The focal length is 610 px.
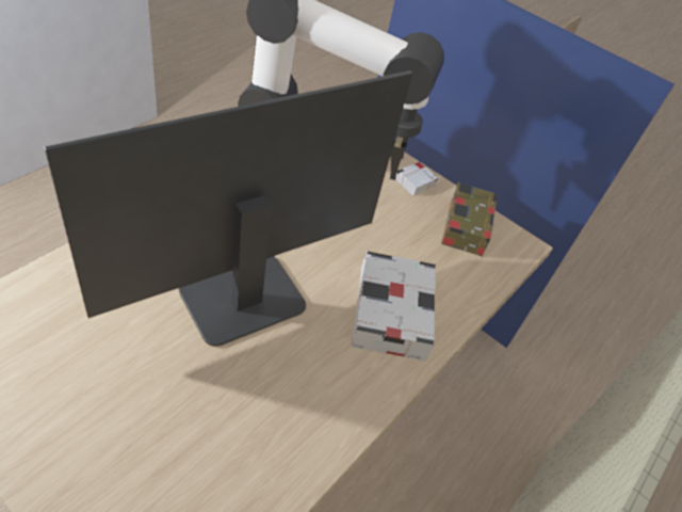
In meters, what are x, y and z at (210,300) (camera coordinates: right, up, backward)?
(-0.258, -0.087, -1.215)

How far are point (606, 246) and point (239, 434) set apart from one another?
6.550ft

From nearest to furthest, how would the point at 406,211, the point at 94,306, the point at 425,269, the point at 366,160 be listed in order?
the point at 94,306
the point at 366,160
the point at 425,269
the point at 406,211

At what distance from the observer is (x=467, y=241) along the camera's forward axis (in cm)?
140.7

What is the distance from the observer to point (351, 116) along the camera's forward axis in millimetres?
1023

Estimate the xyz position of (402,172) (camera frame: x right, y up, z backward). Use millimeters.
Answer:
(154, 211, -1546)

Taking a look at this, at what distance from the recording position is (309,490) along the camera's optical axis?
3.297 feet

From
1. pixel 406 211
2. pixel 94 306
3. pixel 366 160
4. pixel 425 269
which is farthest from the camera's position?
pixel 406 211

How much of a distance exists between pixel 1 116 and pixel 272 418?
5.373ft

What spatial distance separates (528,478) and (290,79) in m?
1.313

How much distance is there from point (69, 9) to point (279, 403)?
165.6cm

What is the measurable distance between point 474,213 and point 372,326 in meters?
0.432

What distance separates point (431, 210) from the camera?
150.8cm

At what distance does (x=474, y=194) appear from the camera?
4.853 feet

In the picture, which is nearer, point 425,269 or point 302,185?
point 302,185

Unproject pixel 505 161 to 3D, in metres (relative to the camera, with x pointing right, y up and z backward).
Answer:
(0.465, 0.266, -1.734)

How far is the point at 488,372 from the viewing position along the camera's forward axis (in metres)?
2.035

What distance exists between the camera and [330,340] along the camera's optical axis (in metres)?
1.207

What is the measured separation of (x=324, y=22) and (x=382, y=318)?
1.920 feet

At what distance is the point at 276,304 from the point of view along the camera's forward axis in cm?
123.3

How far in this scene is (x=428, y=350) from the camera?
118.0 cm

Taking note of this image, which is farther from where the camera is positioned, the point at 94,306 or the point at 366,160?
the point at 366,160
